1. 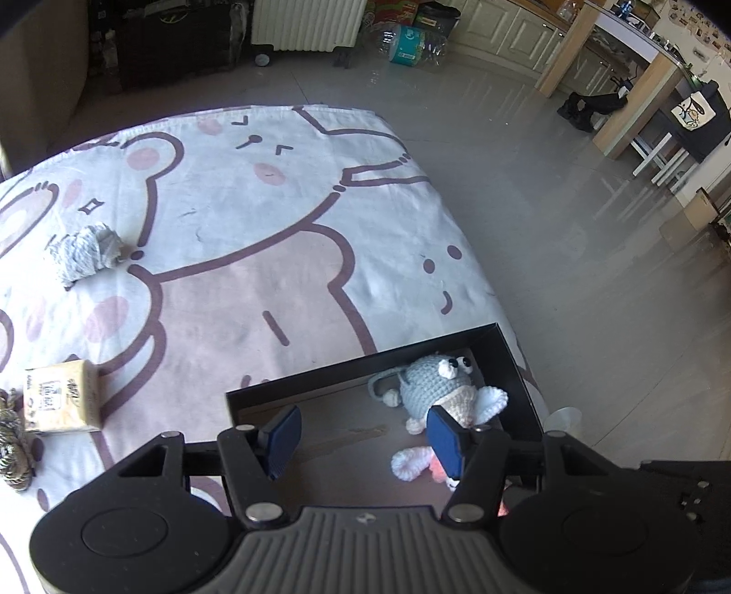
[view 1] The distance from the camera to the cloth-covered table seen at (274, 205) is 343mm.
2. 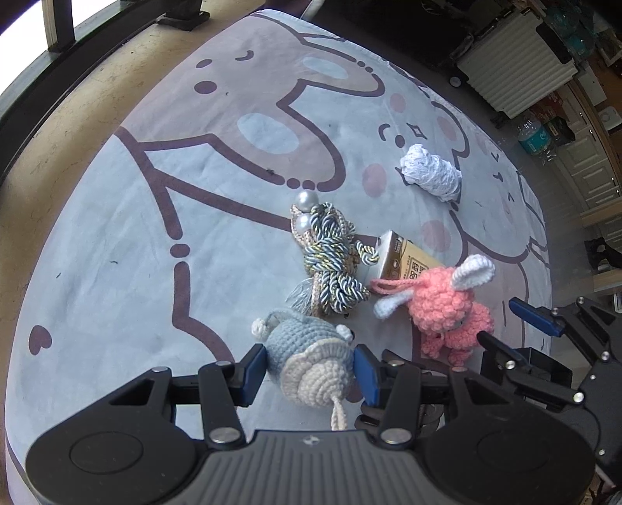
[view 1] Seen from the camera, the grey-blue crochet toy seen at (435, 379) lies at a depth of 221mm.
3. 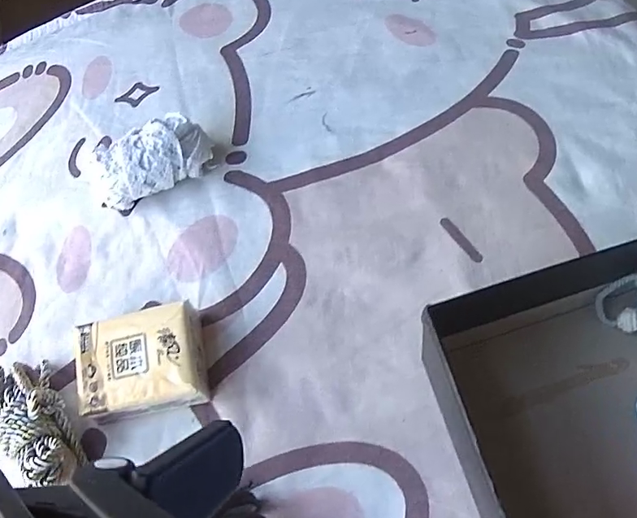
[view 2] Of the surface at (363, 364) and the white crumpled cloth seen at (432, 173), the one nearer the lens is the surface at (363, 364).
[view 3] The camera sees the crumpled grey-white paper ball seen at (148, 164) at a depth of 375mm.
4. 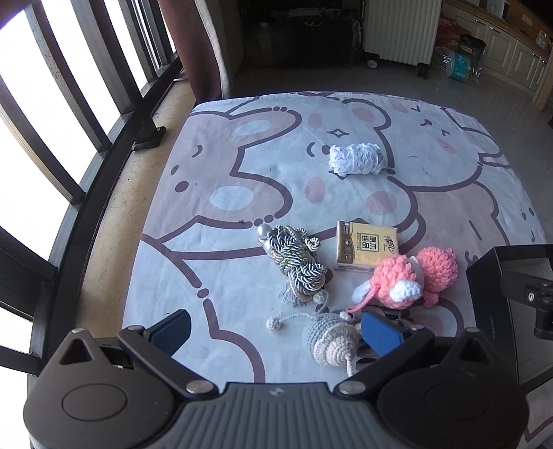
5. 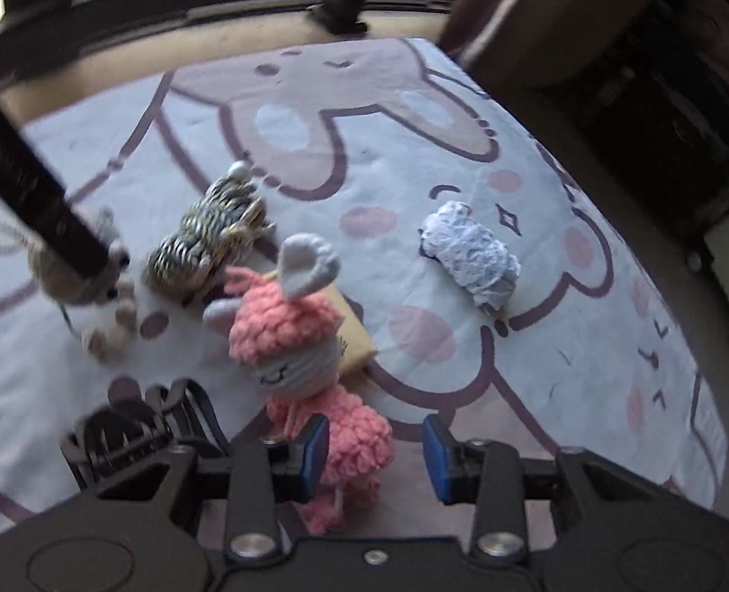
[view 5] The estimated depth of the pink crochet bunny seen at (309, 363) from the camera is 183mm.
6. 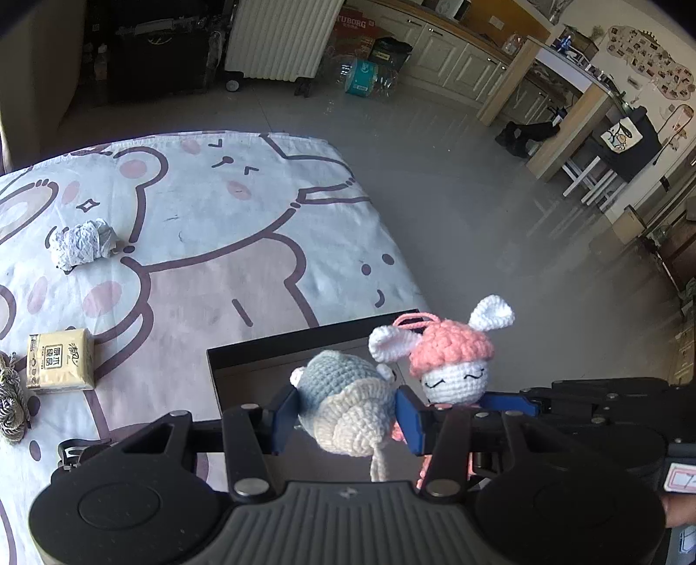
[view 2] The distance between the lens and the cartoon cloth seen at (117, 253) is 184mm.
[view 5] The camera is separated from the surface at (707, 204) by 759mm.
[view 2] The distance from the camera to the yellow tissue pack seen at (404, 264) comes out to 241mm.
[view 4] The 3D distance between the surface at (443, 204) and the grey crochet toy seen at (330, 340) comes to 276mm.
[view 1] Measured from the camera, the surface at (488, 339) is 253mm away.
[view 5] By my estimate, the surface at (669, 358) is 383mm from the camera.
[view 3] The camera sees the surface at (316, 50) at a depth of 453mm.
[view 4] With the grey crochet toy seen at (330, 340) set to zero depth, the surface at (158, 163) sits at 299mm.
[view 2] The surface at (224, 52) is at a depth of 265mm.
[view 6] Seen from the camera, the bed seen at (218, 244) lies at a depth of 353mm.
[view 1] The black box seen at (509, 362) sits 234mm from the camera.
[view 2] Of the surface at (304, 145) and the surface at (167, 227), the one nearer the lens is the surface at (167, 227).
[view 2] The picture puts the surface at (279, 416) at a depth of 201mm.
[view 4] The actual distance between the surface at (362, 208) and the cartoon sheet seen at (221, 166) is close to 230mm.
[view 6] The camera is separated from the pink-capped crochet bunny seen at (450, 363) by 178mm.
